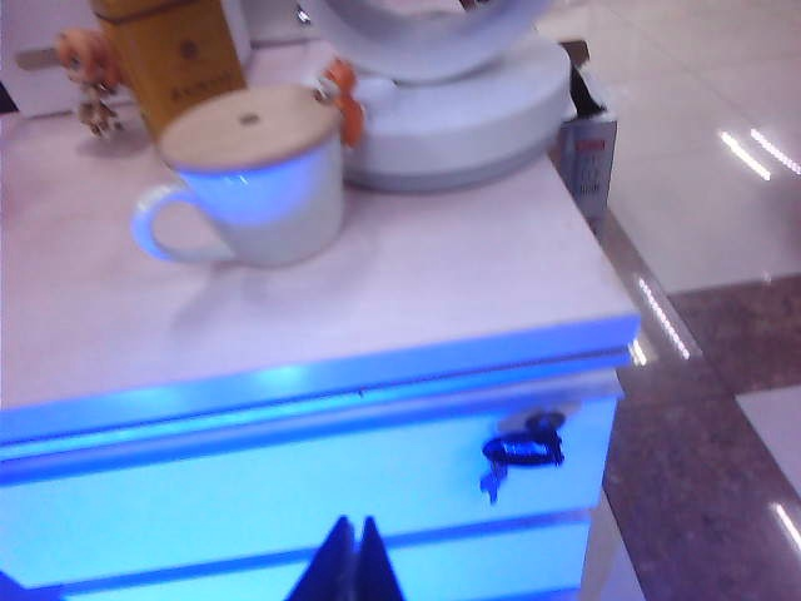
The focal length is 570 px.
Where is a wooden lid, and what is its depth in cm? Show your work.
Position in the image: (254, 128)
Edges: (159, 142), (339, 116)
Span in pixels = sqrt((339 - 159)^2 + (142 - 116)^2) = 182 px
Actual span: about 10.3 cm
Depth = focal length * actual span / span in pixels = 570 * 10.3 / 182 = 32.3 cm
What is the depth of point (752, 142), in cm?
183.8
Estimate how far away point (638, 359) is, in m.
1.240
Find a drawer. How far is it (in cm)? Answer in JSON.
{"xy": [265, 500], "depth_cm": 36.8}
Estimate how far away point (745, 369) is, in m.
1.187
